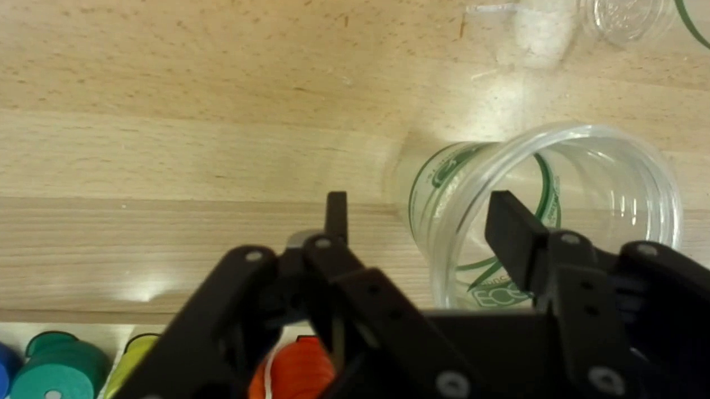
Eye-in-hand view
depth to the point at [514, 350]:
84 millimetres
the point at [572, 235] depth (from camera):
125 millimetres
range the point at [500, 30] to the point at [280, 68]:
125 millimetres
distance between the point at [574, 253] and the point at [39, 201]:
236 millimetres
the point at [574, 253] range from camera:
116 millimetres
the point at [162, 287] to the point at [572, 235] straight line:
201 millimetres
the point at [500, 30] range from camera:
231 millimetres
